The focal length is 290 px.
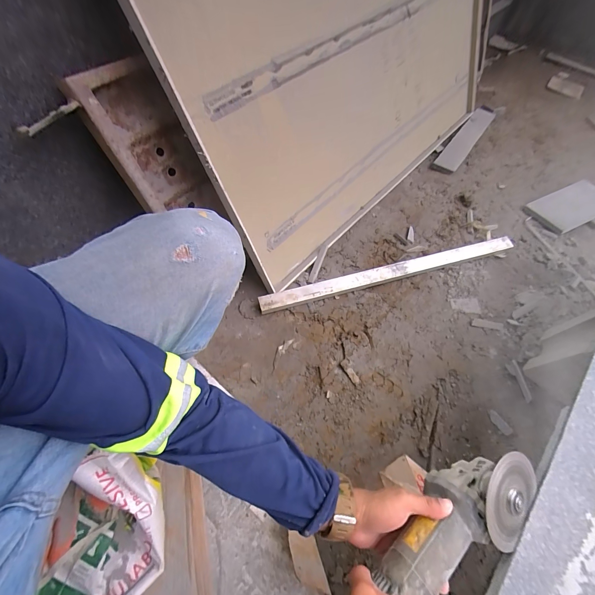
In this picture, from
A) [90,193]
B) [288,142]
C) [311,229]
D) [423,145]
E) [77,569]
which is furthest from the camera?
[423,145]

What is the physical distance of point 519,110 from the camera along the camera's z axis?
1.240 meters

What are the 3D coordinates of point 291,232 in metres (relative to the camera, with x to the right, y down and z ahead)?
(-0.015, -0.165, 0.738)

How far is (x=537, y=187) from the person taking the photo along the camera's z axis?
99.1cm

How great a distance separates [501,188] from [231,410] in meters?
1.129

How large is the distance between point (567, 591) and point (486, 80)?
175.3 cm

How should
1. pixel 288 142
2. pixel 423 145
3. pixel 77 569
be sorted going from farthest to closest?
pixel 423 145 > pixel 288 142 > pixel 77 569

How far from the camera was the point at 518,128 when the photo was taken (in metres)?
1.159

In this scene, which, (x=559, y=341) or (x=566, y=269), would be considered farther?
(x=566, y=269)

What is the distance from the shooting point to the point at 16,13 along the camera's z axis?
36.9 cm

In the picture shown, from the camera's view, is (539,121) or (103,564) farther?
(539,121)

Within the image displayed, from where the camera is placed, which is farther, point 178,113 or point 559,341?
point 559,341

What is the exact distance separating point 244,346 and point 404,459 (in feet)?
1.330

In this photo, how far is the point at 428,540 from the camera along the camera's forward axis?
1.061 feet

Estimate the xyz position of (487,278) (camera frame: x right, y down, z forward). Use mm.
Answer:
(516, -53, 789)

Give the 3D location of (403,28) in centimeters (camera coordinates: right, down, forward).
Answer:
(28.8, -72.9, 78.7)

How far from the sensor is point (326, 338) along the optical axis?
2.294ft

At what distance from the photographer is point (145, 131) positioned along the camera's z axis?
53.1 cm

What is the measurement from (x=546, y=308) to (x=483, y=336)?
7.32 inches

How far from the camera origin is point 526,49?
1.526 m

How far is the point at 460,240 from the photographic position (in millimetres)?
855

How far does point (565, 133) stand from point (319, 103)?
1.130 m

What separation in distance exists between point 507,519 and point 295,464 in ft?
0.830
